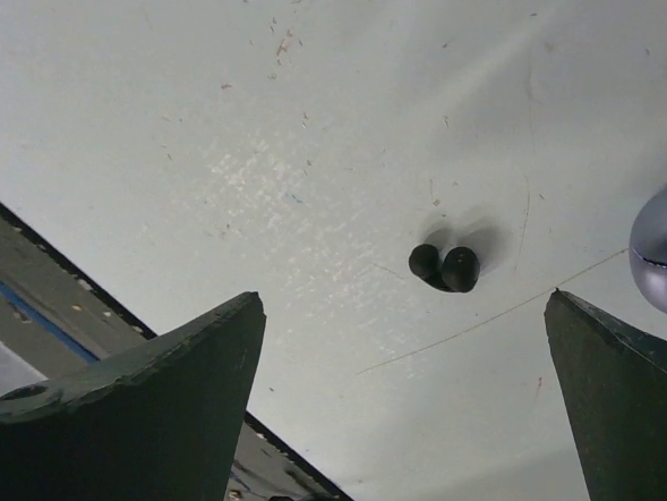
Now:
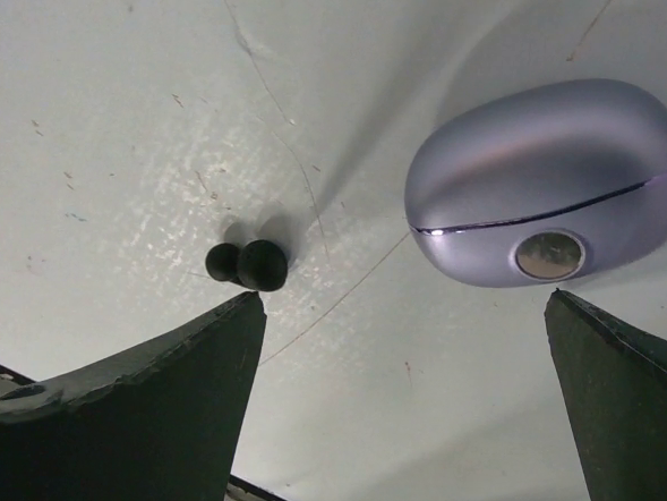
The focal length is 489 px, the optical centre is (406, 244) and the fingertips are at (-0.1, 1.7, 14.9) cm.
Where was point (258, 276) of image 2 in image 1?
[461, 278]
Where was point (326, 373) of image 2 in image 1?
[457, 376]
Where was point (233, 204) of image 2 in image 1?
[450, 213]
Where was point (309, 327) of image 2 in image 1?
[464, 331]
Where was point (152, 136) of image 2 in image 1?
[406, 145]
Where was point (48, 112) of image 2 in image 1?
[323, 110]
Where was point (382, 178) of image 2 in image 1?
[594, 215]
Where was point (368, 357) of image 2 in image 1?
[506, 367]
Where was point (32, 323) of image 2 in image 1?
[192, 284]
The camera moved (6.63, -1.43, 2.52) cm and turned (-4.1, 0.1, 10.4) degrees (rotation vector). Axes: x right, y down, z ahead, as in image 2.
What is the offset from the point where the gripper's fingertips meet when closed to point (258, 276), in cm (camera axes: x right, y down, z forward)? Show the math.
Same point in image 1: (461, 278)
Lens distortion: small
Without the rotation = (461, 278) rotated by (4.1, -0.1, -10.4) degrees = (462, 233)
Disparity in x = 462 - 258 = 204 px
Pixels from centre = 462 - 406 = 56 px
Depth = (focal length * move right - pixels from centre * move ahead) / disparity = (489 * 6.63 - 56 * 2.52) / 204 = (3242.07 - 141.12) / 204 = 3100.95 / 204 = 15.2 cm
Right of the camera = (x - centre x) * depth / focal length = (258 - 406) * 15.2 / 489 = -4.6 cm
Down from the camera = (y - centre y) * depth / focal length = (276 - 244) * 15.2 / 489 = 1.0 cm
Offset = (right, down, depth) - fingertips = (-4.6, 1.0, 15.2) - (-0.1, 1.7, 14.9) = (-4.5, -0.7, 0.3) cm
Would closing now pinch that exact spot? maybe
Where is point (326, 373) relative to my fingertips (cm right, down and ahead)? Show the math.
Same point in image 1: (457, 376)
Lens distortion: small
Without the rotation = (457, 376) rotated by (4.1, -0.1, -10.4) degrees = (475, 328)
Disparity in x = 475 - 326 = 149 px
Pixels from centre = 475 - 406 = 69 px
Depth = (focal length * move right - pixels from centre * move ahead) / disparity = (489 * 6.63 - 69 * 2.52) / 149 = (3242.07 - 173.88) / 149 = 3068.19 / 149 = 20.6 cm
Right of the camera = (x - centre x) * depth / focal length = (326 - 406) * 20.6 / 489 = -3.4 cm
Down from the camera = (y - centre y) * depth / focal length = (373 - 244) * 20.6 / 489 = 5.4 cm
Offset = (right, down, depth) - fingertips = (-3.4, 5.4, 20.6) - (-0.1, 1.7, 14.9) = (-3.3, 3.7, 5.7) cm
Would closing now pinch that exact spot? no
